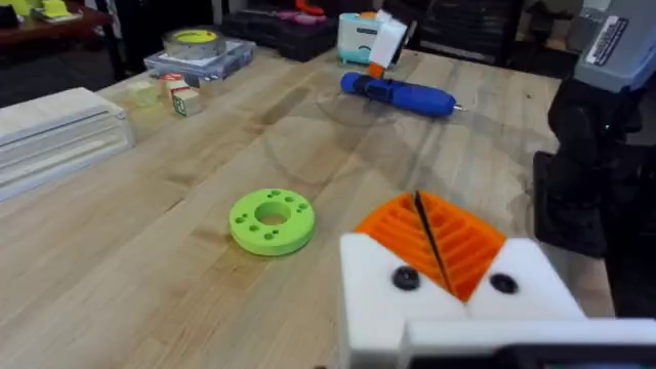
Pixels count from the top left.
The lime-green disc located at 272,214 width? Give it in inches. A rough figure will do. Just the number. 3
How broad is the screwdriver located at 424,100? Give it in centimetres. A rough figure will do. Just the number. 4
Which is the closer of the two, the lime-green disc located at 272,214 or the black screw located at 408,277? black screw
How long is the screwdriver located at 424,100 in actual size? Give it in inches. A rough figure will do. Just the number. 9
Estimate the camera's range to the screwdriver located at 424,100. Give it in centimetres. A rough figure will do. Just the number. 62
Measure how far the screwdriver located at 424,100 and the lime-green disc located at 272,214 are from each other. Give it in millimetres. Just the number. 353
